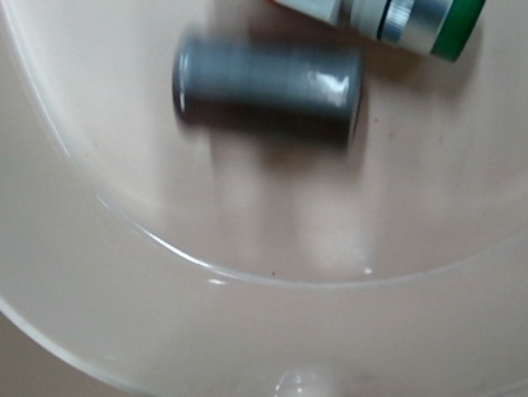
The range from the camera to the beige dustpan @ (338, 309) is 178 millimetres.
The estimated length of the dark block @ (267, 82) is 62 millimetres.
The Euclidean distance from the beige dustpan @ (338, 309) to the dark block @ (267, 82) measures 80 millimetres.
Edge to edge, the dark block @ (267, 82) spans 29 millimetres.
